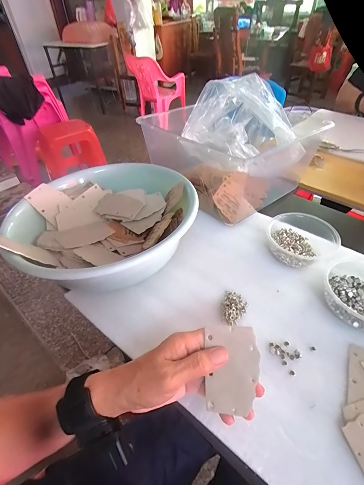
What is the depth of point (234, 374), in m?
0.264
